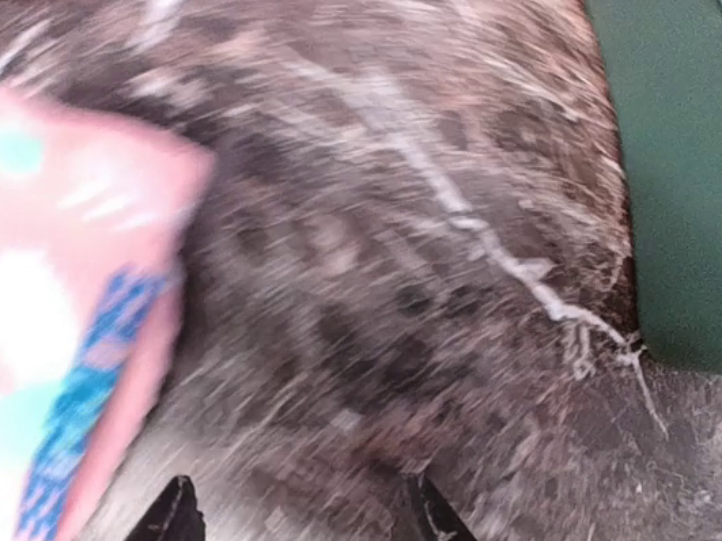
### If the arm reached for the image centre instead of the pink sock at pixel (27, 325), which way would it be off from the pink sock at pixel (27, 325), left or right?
right

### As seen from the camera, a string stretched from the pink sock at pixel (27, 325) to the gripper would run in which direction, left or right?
right

